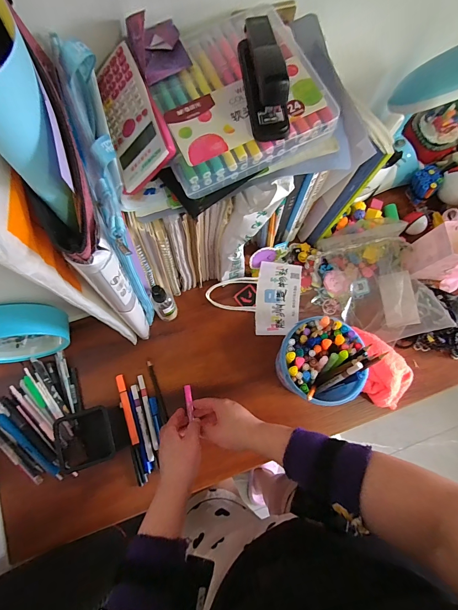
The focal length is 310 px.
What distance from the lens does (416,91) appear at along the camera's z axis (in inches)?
13.27

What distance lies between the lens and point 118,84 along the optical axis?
13.90 inches

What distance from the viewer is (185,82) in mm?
356

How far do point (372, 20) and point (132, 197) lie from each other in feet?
1.715

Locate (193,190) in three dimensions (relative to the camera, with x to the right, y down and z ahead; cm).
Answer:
(-3.9, -12.8, 34.8)

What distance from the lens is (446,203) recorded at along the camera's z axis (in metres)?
0.657

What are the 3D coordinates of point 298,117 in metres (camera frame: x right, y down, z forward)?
(0.074, -0.201, 0.335)

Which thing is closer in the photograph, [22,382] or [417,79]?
[417,79]

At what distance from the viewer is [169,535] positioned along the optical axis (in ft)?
1.171

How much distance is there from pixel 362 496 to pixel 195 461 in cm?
21.0

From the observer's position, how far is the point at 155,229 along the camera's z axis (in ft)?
1.251

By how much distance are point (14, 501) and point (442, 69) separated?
856mm

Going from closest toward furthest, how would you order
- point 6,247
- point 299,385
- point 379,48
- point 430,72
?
1. point 6,247
2. point 430,72
3. point 299,385
4. point 379,48

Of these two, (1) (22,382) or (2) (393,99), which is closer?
(2) (393,99)

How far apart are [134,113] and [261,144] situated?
14.3 centimetres

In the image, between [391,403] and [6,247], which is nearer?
[6,247]

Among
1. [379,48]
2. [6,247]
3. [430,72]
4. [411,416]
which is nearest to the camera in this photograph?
[6,247]

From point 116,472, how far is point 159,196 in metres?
0.466

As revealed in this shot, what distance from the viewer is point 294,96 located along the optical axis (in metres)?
0.341

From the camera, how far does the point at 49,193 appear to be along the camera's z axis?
245 mm

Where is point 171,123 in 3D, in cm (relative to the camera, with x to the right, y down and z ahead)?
(-6.2, -19.4, 33.5)

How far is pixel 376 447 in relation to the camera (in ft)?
4.268

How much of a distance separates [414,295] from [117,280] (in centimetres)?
55.0
